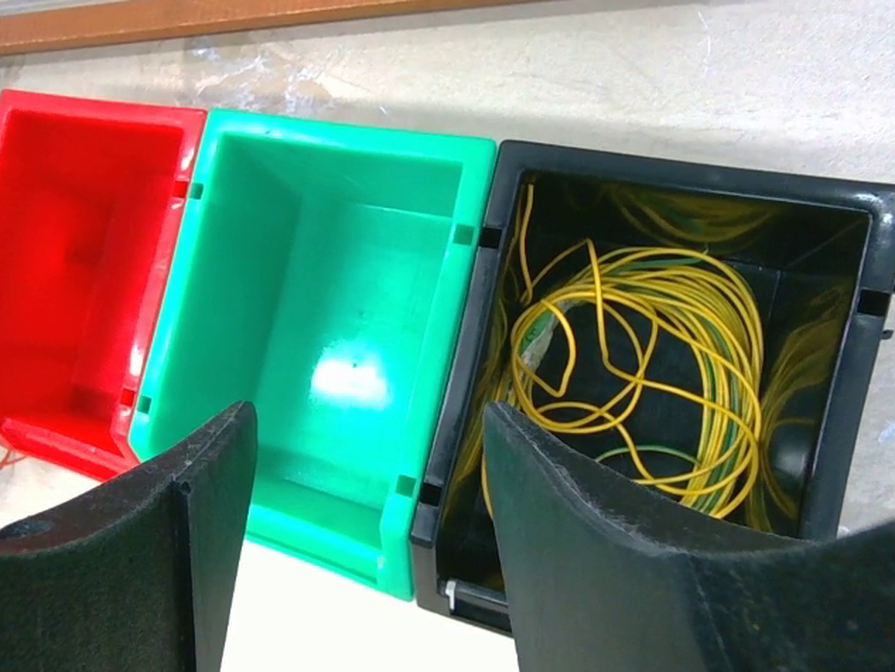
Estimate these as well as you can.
Operator: Suppose the black bin at column 810, row 246 gets nudged to the right in the picture; would it end up more centred?
Robot: No.
Operator: Is the black bin at column 810, row 246 farther from the left or right edge of the photo?
Robot: Left.
Operator: Measuring sideways from the red plastic bin at column 86, row 173, which edge of the frame, left or right, could a ruler reach only in the longest distance?
Robot: Right.
